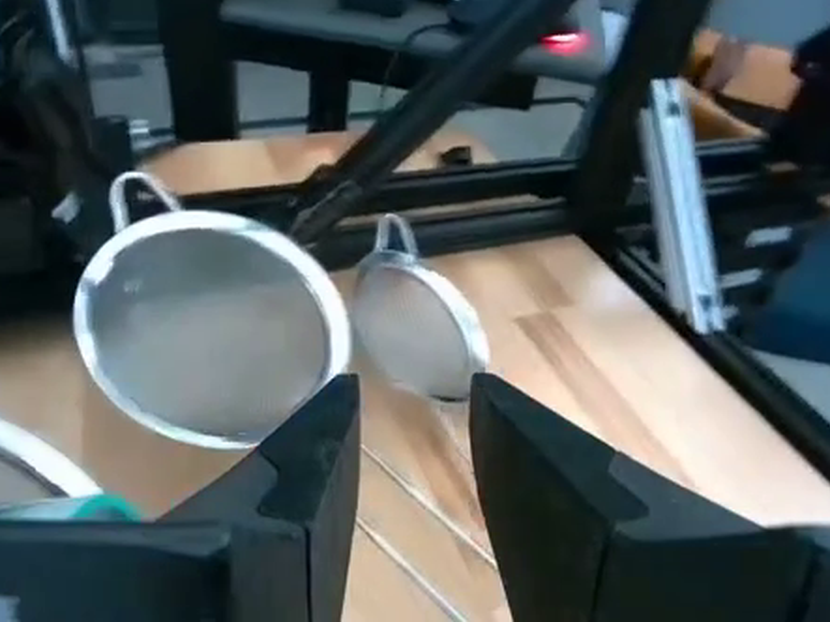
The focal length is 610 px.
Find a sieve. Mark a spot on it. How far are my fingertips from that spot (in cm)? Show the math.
Where the fingertips would meet: pixel (411, 397), depth ≈ 11.0 cm
Sieve: pixel (418, 330), depth ≈ 29.4 cm
Forward = object depth − fingertip depth = 29.4 − 11.0 = 18.4 cm
Right of the fingertips ≈ 2.0 cm
Down from the fingertips ≈ 0.0 cm
Straight-line distance = √(forward² + right² + down²) = √(18.4² + 2.0² + 0.0²) = 18.5 cm
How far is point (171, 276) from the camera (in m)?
0.27
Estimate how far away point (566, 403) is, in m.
0.30
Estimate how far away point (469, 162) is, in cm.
44.6
